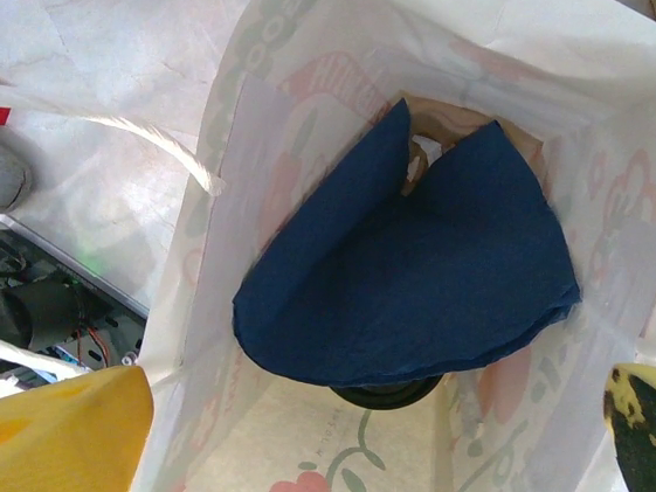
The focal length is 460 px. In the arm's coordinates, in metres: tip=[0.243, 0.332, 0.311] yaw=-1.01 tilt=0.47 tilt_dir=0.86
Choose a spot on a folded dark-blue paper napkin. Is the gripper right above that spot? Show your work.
Folded dark-blue paper napkin: at (409, 284)
Where the gripper would land: (417, 278)
Offset right in the picture ≈ -0.004 m
Offset up in the picture ≈ -0.003 m
Picture right, in the arm's axes = (cos(yaw), sin(yaw)) = (cos(-1.01), sin(-1.01)) = (0.532, -0.847)
Picture up, in the arm's axes = (-sin(yaw), cos(yaw)) = (0.847, 0.532)
Move = offset right × picture right + offset up × picture up = -0.004 × (0.532, -0.847) + (-0.003) × (0.847, 0.532) = (-0.005, 0.002) m
Target = tip + move = (0.243, 0.332) + (-0.005, 0.002) = (0.238, 0.334) m
Distance to move = √((-0.005)² + 0.002²) = 0.005 m
Lined up (within 0.02 m)? 0.005 < 0.02, so yes
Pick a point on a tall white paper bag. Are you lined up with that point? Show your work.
Tall white paper bag: at (269, 85)
Where the gripper would land: (417, 278)
Offset right in the picture ≈ -0.043 m
Offset up in the picture ≈ 0.078 m
Picture right, in the arm's axes = (cos(yaw), sin(yaw)) = (cos(-1.01), sin(-1.01)) = (0.532, -0.847)
Picture up, in the arm's axes = (-sin(yaw), cos(yaw)) = (0.847, 0.532)
Move = offset right × picture right + offset up × picture up = -0.043 × (0.532, -0.847) + 0.078 × (0.847, 0.532) = (0.043, 0.078) m
Target = tip + move = (0.243, 0.332) + (0.043, 0.078) = (0.286, 0.410) m
Distance to move = √(0.043² + 0.078²) = 0.089 m
Lined up (within 0.02 m)? 0.089 ≥ 0.02, so no
